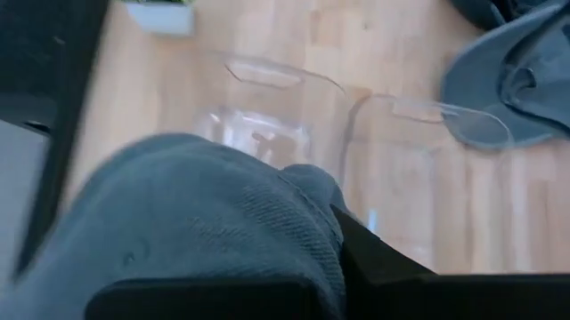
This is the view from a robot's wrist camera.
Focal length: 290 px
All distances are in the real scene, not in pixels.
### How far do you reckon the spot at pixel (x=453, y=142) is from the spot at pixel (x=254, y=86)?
About 28.0 cm

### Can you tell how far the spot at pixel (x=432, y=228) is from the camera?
About 36.9 cm

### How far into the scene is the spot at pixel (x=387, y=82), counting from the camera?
About 39.4 cm

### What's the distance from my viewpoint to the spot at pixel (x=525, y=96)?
About 39.5 cm

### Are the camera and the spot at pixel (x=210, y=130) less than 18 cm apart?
No

